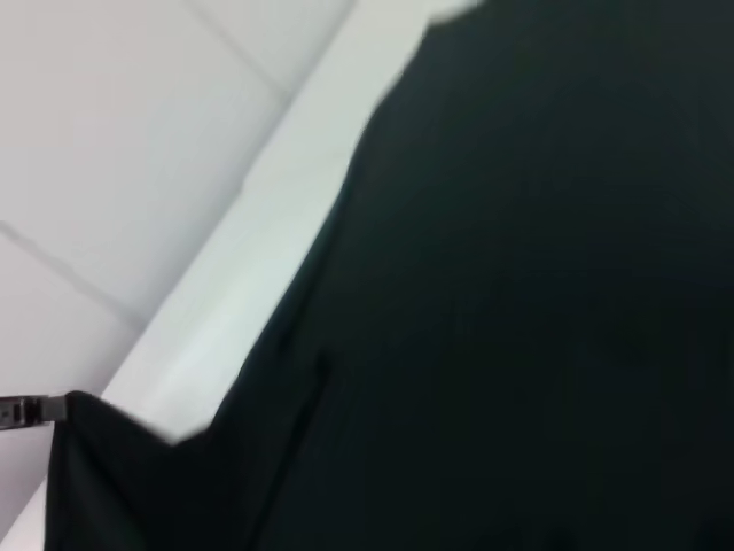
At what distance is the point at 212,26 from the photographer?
1.016 metres

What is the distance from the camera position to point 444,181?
550mm

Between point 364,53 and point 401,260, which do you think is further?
point 364,53

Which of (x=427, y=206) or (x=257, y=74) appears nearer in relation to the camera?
(x=427, y=206)

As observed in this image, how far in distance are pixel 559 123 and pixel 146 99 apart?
26.39 inches

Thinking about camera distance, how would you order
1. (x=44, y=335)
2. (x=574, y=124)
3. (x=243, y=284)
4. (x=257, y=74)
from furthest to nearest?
(x=257, y=74), (x=44, y=335), (x=243, y=284), (x=574, y=124)

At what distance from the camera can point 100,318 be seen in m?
0.946

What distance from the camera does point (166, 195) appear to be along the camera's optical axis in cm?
99.1

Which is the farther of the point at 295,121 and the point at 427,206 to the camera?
the point at 295,121

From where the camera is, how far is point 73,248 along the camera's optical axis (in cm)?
92.2

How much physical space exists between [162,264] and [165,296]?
0.152 ft

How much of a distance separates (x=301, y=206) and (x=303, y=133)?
0.189 m

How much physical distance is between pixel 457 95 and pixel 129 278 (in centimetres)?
55.7

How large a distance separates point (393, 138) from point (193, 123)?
0.440m

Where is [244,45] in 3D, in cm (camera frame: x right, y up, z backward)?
(-19.3, 34.8, -104.7)

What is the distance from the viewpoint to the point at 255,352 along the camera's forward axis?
1.996ft

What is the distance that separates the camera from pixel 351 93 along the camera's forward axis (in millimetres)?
867

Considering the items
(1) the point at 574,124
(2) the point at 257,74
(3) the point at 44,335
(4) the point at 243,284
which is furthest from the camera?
(2) the point at 257,74

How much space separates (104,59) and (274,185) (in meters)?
0.294

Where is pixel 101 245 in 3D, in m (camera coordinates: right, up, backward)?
(-0.367, 0.044, -0.942)

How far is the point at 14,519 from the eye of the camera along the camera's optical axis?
2.875 feet

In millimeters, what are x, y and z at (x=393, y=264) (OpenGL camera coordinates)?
(15, 10, -526)

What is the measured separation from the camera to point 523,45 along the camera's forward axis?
1.963ft
